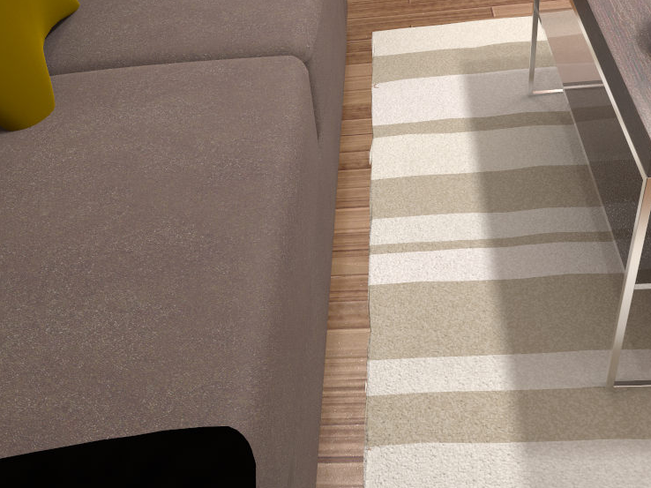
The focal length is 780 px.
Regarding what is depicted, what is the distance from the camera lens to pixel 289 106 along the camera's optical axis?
1.38 metres

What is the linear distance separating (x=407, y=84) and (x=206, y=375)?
1735 millimetres

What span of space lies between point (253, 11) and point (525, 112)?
942mm

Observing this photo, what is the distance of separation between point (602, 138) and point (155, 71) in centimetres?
93

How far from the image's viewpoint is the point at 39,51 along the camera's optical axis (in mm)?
1457

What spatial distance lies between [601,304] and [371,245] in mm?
542

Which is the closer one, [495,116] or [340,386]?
[340,386]

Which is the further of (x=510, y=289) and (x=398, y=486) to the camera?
(x=510, y=289)

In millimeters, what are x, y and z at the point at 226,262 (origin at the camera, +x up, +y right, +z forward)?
(-25, -134, 1055)

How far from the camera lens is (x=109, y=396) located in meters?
0.90

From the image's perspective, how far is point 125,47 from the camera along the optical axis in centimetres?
162

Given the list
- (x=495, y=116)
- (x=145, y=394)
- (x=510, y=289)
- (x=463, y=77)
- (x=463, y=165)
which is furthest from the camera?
(x=463, y=77)

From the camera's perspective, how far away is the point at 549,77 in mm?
2397

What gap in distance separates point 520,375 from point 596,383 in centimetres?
14

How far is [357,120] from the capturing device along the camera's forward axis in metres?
2.35

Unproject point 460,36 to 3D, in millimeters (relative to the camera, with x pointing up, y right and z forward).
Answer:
(695, 451, 2671)

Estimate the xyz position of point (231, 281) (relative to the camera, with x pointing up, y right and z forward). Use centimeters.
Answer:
(-5, -12, 103)

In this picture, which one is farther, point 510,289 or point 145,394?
point 510,289

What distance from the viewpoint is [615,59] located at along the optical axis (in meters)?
1.34

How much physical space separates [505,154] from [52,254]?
1376 mm

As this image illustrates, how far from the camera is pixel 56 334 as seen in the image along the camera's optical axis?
38.2 inches

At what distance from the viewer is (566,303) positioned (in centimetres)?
168

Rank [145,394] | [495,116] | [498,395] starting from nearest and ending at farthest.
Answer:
1. [145,394]
2. [498,395]
3. [495,116]
